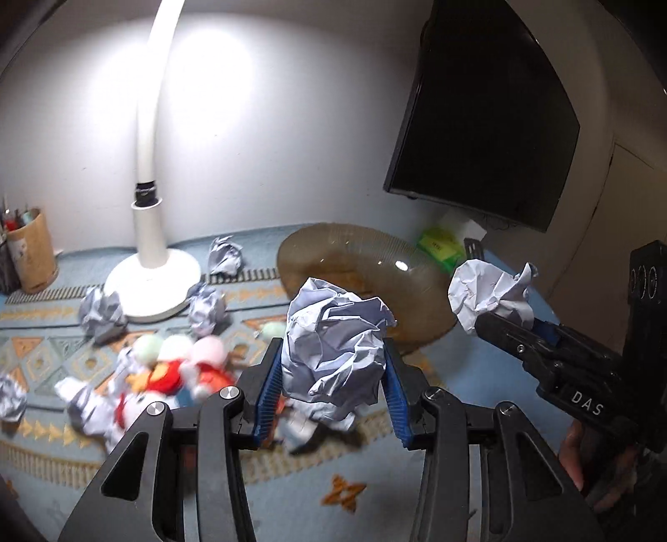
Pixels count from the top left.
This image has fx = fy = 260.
What's the camera depth reading for the spot at (191, 390)?
A. 1 in
B. 6 in
C. 4 in
D. 2 in
B
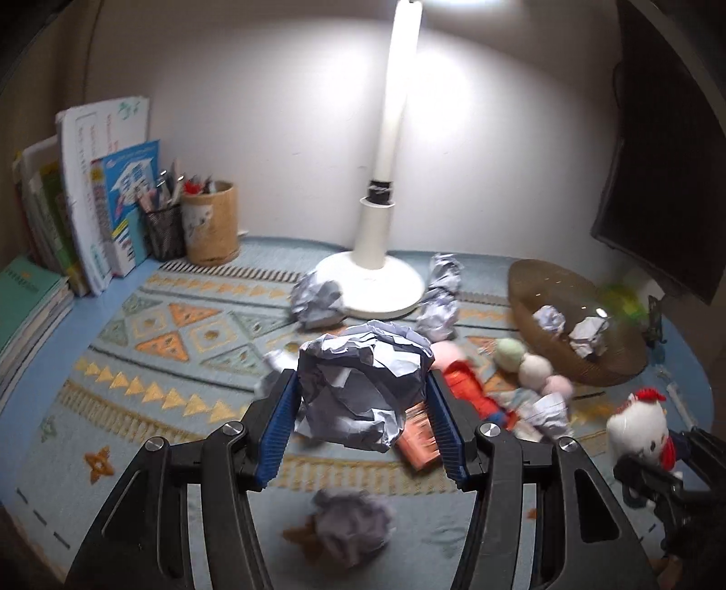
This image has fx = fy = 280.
What's the camera depth reading for the spot at (316, 144)?
A. 15 in
B. 33 in
A
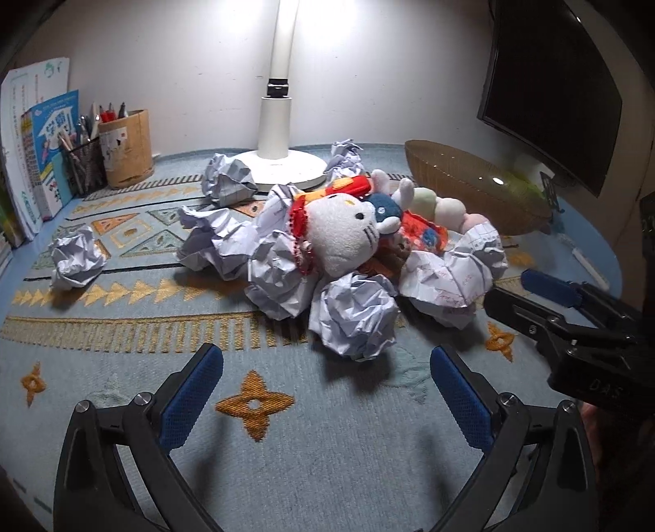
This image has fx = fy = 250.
What's the camera depth reading for the spot at (269, 290)?
A. 4 in
B. 9 in
C. 6 in
C
